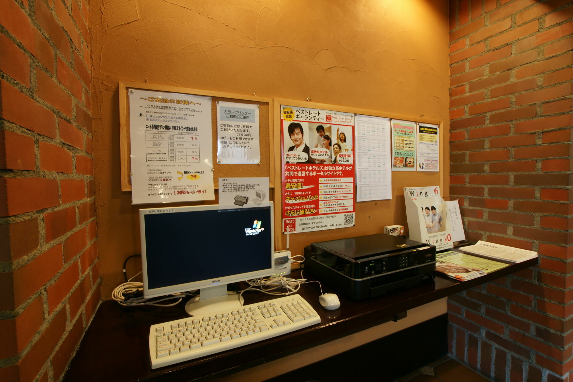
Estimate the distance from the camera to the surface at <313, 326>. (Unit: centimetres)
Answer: 81.1
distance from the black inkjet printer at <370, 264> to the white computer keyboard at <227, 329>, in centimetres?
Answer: 46.5
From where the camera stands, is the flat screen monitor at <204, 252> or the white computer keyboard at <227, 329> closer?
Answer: white computer keyboard
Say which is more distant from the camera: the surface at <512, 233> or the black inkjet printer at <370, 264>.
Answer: surface at <512, 233>
